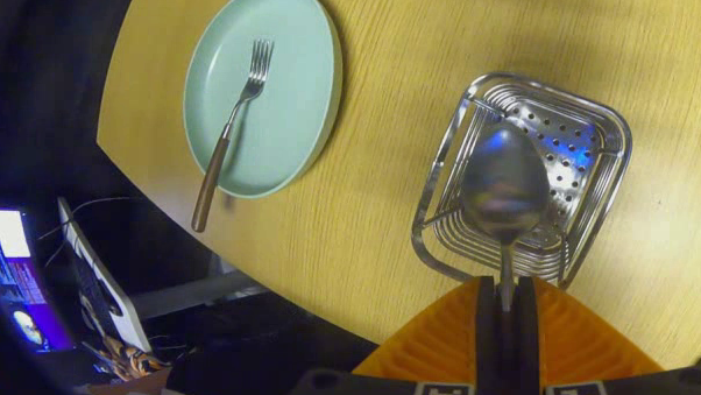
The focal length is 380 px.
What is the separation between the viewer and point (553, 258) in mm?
231

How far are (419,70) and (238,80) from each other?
191 millimetres

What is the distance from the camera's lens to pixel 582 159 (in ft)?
0.696

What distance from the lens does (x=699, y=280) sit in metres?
0.184

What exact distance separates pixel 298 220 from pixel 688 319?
1.102 ft

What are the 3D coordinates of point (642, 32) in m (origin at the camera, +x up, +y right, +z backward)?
(0.126, 0.187, -0.175)

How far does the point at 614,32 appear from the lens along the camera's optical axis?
186 millimetres

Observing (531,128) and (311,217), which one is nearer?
(531,128)

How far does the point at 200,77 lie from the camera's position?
373mm

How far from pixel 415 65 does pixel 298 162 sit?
0.132 meters

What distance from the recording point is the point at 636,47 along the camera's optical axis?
180 millimetres

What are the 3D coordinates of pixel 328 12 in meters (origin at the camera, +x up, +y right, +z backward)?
(0.178, -0.032, -0.301)

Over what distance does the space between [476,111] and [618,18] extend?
5.09 inches

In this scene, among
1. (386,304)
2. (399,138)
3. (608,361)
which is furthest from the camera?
(386,304)

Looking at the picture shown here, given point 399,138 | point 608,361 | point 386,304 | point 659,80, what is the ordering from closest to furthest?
point 608,361 → point 659,80 → point 399,138 → point 386,304

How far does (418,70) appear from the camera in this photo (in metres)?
0.266

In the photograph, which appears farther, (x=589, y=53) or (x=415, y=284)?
(x=415, y=284)

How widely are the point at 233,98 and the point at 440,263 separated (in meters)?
0.261

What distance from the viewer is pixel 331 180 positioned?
0.319m

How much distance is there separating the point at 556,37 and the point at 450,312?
218 mm

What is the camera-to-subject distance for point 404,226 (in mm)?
293

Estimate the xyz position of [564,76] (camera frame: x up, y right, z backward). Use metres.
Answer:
(0.092, 0.138, -0.211)

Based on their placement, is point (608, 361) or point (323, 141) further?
point (323, 141)
